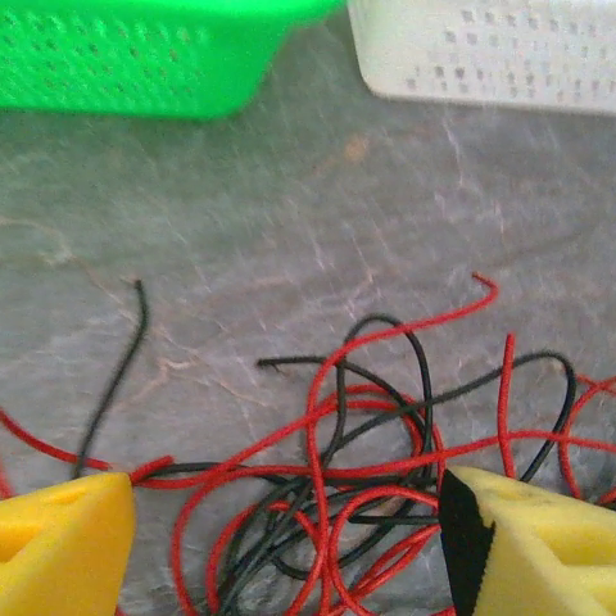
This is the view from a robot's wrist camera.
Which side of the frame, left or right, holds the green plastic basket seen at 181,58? Left.
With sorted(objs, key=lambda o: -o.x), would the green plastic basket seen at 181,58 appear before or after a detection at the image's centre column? After.
